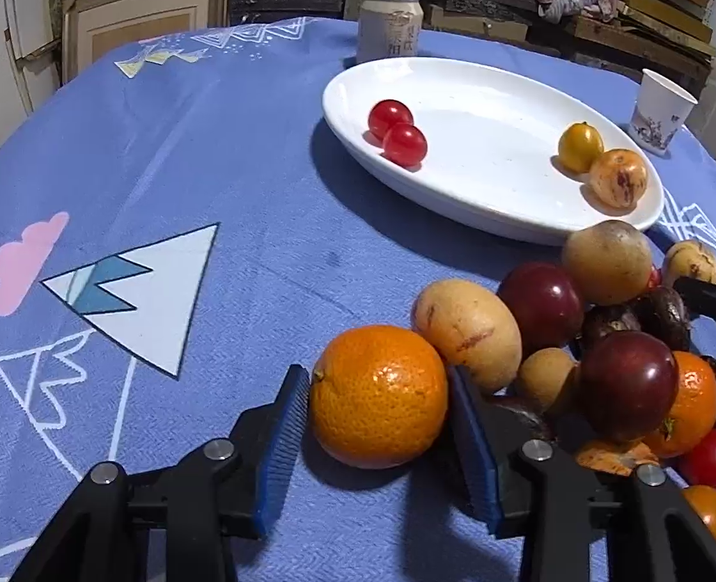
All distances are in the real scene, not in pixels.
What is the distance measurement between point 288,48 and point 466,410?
46.3cm

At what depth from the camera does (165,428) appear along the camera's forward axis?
132 millimetres

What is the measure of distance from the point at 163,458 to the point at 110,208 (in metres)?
0.163

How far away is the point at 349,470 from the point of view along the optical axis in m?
0.129

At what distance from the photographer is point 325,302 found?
0.573 feet

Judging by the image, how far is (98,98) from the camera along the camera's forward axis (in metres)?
0.317

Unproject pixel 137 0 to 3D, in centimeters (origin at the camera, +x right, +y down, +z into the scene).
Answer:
(-73.6, -93.1, 86.1)

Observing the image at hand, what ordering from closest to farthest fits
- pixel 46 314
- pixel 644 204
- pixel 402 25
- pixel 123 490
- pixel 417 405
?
pixel 123 490 → pixel 417 405 → pixel 46 314 → pixel 644 204 → pixel 402 25

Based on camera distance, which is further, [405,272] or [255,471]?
[405,272]

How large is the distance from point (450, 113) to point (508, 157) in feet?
0.234

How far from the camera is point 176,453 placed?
126 millimetres

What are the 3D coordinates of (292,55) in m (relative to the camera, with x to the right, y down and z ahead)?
(-0.079, -0.272, 0.395)

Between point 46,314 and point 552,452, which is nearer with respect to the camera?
point 552,452

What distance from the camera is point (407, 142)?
0.717 feet

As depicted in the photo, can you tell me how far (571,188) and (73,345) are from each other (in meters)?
0.315

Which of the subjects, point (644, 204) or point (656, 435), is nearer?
point (656, 435)

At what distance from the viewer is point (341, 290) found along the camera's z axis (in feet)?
0.590

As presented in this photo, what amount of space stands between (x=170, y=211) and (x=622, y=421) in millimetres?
241

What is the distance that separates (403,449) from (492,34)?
1415mm

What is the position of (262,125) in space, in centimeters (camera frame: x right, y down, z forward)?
(-7.4, -12.6, 27.6)

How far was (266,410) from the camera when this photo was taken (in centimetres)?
9.7

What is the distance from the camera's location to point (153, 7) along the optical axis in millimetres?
888

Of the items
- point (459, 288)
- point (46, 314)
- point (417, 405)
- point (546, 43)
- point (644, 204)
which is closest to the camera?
point (417, 405)
